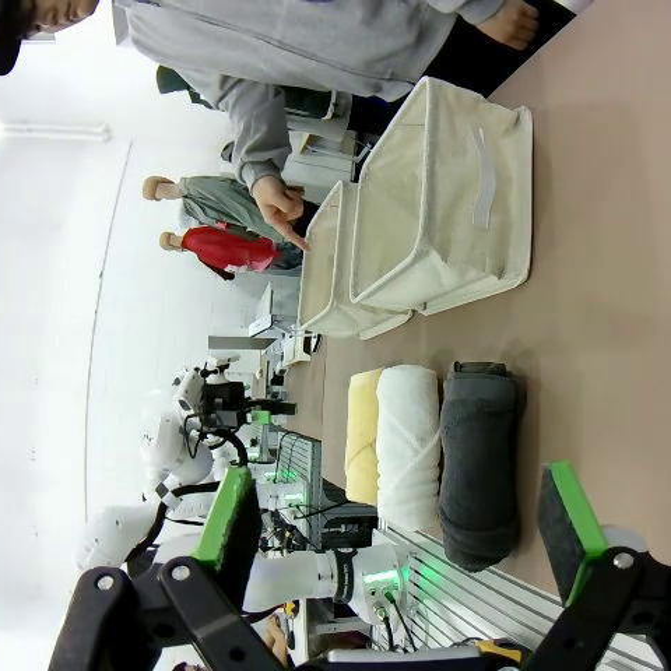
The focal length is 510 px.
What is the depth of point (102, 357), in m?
4.781
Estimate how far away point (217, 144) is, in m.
5.608
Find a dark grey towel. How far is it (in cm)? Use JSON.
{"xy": [482, 397], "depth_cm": 48.5}
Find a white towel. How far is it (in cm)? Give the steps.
Location: (408, 436)
Endpoints: (408, 365), (408, 529)
Span in pixels = 529 - 365 = 164 px
Actual span ~ 21.3 cm
Distance = focal length * actual span / span in pixels = 510 * 21.3 / 164 = 66.2 cm
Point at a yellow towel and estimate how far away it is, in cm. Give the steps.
Location: (361, 474)
Endpoints: (359, 501), (365, 372)
Span in pixels = sqrt((365 - 359)**2 + (501 - 372)**2) = 129 px
Actual span ~ 21.4 cm
Distance = focal length * actual span / span in pixels = 510 * 21.4 / 129 = 84.6 cm
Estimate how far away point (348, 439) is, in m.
0.833
